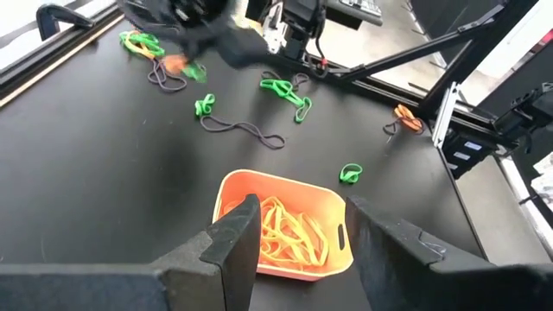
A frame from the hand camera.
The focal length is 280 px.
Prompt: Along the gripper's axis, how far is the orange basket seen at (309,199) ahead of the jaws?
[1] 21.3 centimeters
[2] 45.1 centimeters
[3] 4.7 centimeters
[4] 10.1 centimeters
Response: 1

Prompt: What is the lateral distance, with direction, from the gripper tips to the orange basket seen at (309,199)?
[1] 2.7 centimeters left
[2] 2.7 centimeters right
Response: 2

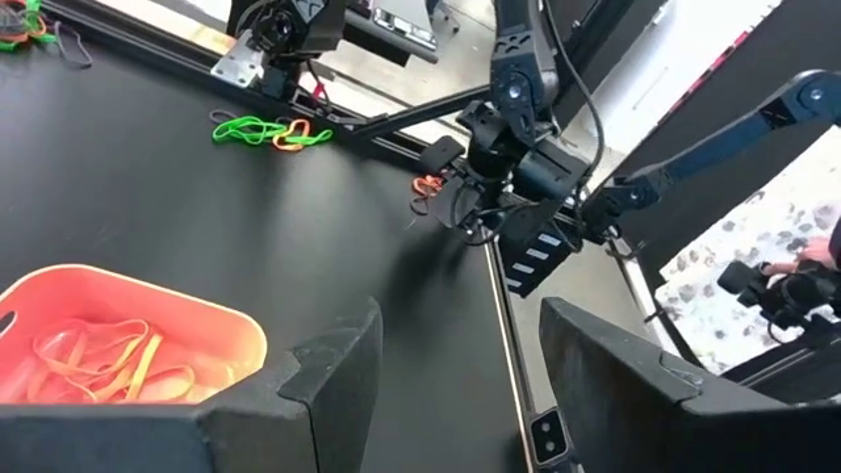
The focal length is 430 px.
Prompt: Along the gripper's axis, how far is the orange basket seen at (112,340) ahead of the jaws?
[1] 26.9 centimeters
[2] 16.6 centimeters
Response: 2

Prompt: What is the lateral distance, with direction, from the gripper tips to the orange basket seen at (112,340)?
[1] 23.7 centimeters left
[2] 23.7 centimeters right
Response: 1

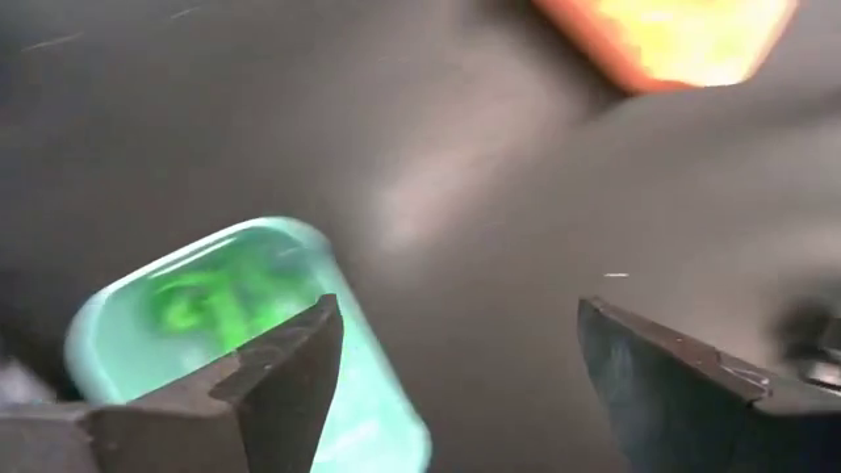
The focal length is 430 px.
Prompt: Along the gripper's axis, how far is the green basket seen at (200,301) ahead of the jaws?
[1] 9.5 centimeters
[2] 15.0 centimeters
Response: 1

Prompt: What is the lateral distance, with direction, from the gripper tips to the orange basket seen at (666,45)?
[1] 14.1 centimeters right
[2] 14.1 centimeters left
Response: 1

